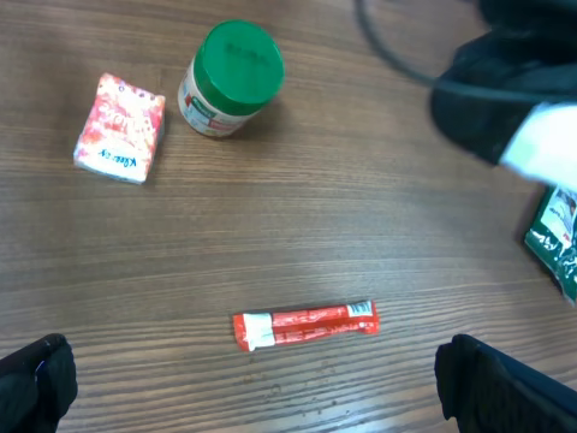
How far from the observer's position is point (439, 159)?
1.612ft

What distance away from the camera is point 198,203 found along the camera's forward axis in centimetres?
34.3

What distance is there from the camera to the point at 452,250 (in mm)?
483

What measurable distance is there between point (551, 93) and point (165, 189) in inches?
10.99

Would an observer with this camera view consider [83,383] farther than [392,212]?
No

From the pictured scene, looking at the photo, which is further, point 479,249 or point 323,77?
point 479,249

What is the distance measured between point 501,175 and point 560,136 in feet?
1.07

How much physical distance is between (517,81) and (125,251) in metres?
0.30

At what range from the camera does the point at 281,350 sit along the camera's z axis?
0.36 m

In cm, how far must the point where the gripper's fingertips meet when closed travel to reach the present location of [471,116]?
23.1

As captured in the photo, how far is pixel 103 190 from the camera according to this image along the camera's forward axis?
307 millimetres

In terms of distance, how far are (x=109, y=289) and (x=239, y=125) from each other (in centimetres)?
17.2

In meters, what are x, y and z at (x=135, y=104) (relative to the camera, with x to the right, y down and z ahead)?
(-0.120, -0.088, 0.298)

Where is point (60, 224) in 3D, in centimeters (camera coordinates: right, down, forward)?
(-17.7, 0.6, 28.9)

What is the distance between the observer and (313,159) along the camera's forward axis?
405 millimetres

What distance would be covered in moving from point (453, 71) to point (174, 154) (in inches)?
8.87

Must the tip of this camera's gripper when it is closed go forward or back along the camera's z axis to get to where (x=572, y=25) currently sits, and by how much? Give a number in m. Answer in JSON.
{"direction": "forward", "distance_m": 0.123}

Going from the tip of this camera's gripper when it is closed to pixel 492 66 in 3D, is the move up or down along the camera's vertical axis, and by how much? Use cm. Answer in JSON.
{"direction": "up", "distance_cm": 12.5}

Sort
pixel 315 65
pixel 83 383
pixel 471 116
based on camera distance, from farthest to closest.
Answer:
pixel 315 65 > pixel 83 383 > pixel 471 116

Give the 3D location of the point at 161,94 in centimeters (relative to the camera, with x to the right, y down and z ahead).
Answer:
(-11.3, -10.9, 33.9)

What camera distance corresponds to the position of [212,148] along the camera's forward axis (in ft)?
1.17

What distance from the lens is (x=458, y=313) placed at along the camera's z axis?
1.559 ft

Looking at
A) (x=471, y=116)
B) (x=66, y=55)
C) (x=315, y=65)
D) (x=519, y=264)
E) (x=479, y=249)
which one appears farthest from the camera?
(x=519, y=264)

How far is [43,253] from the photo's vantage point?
0.924ft

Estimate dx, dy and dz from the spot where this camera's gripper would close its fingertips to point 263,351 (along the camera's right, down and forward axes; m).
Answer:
(-0.015, 0.090, 0.260)

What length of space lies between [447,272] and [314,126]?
23.6 cm

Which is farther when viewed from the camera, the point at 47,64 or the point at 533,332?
the point at 533,332
